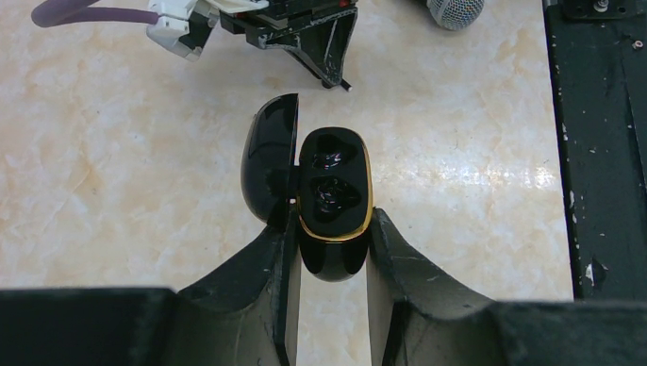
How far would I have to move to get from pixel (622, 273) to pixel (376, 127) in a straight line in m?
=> Close to 0.242 m.
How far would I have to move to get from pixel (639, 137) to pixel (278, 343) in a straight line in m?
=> Close to 0.409 m.
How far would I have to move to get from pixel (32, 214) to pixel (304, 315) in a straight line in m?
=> Close to 0.283 m.
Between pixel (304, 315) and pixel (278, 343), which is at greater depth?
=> Pixel (304, 315), by depth.
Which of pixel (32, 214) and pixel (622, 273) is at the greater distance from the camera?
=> That's pixel (32, 214).
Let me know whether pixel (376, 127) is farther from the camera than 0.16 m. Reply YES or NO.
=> YES
